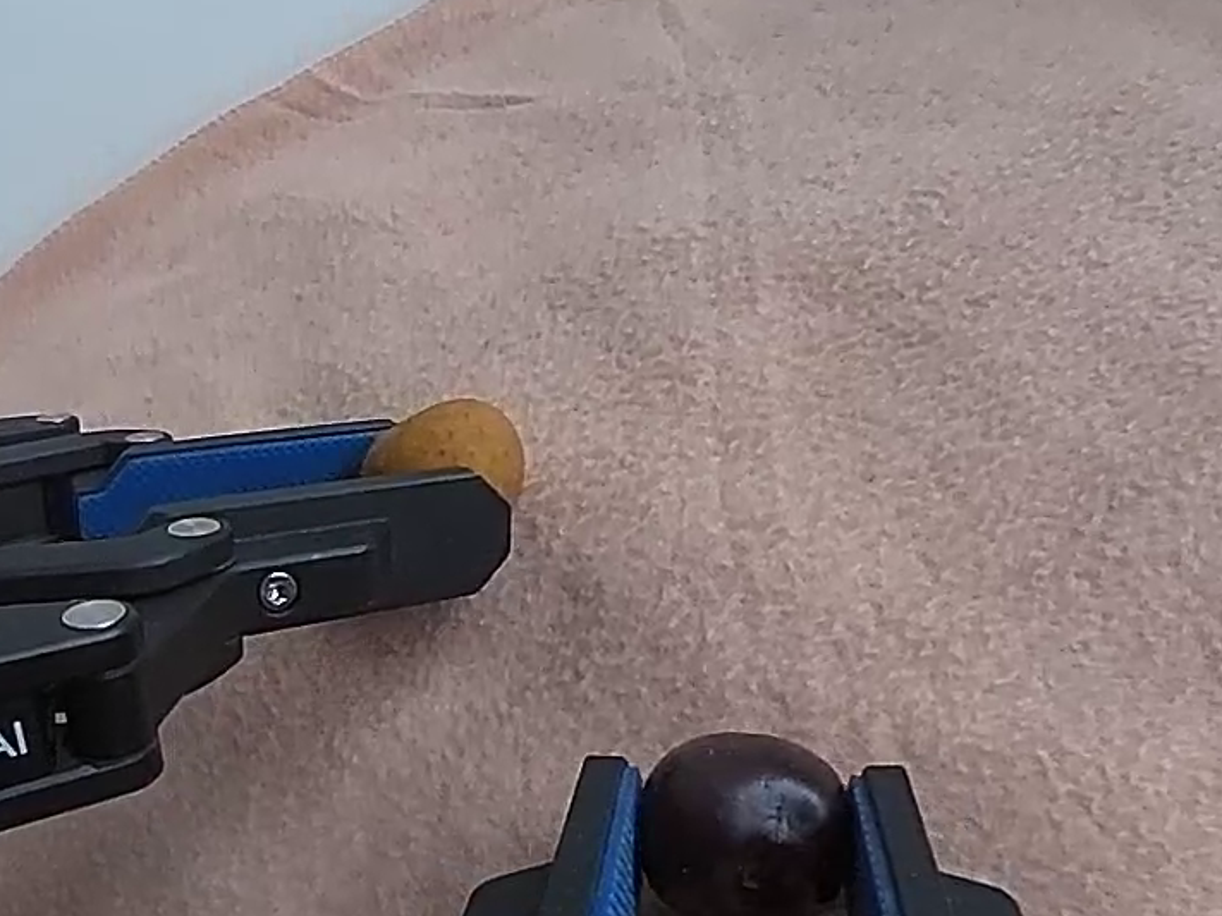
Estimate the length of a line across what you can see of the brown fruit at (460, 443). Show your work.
Physical size ~ 2.3 cm
Edge pixels: (389, 431), (524, 455)
Size in pixels = sqrt((524 - 389)**2 + (455 - 431)**2) = 137 px
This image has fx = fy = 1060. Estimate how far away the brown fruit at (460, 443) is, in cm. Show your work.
Depth = focal length * physical size / size in pixels = 1060 * 2.3 / 137 = 17.8 cm
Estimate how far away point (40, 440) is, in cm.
15.3
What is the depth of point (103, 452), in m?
0.153
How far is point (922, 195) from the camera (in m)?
0.217
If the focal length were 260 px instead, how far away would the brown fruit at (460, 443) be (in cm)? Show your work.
Depth = focal length * physical size / size in pixels = 260 * 2.3 / 137 = 4.4 cm
